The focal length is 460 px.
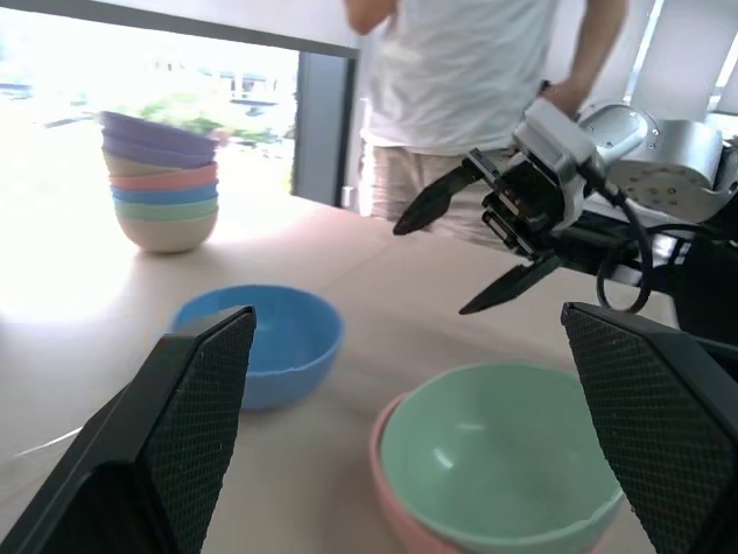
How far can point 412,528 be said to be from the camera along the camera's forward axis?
8.41 inches

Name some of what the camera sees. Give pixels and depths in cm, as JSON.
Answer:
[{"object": "person", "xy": [475, 69], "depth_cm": 92.3}]

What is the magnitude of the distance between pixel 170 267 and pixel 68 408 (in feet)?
0.797

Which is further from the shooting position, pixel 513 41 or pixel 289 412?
pixel 513 41

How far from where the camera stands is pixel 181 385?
67 mm

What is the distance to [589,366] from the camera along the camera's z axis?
93mm

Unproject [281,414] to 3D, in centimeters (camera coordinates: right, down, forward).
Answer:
(-6.5, 10.2, 34.0)

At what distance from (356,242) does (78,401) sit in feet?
1.404

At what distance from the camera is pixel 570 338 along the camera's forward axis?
101 millimetres

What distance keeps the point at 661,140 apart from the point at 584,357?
31.5cm

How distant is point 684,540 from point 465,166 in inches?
13.04

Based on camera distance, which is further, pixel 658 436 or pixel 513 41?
pixel 513 41

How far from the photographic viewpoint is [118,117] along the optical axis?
0.538 meters

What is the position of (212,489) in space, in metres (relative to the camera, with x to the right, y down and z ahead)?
(-0.026, 0.035, 0.076)

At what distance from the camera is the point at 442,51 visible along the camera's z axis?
0.923 metres

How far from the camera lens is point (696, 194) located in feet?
1.131

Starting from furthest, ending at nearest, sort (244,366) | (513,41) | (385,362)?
(513,41) > (385,362) > (244,366)

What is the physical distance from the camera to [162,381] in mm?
67
